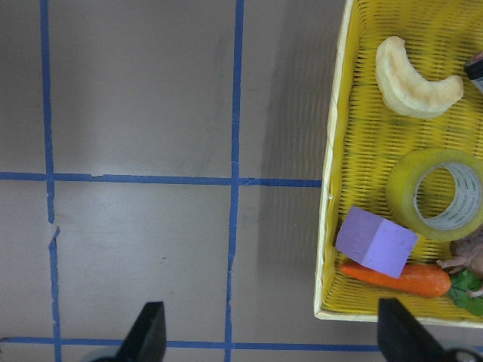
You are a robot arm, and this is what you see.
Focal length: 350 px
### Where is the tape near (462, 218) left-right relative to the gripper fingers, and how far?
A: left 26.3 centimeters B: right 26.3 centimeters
B

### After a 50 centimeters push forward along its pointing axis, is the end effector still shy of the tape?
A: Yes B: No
B

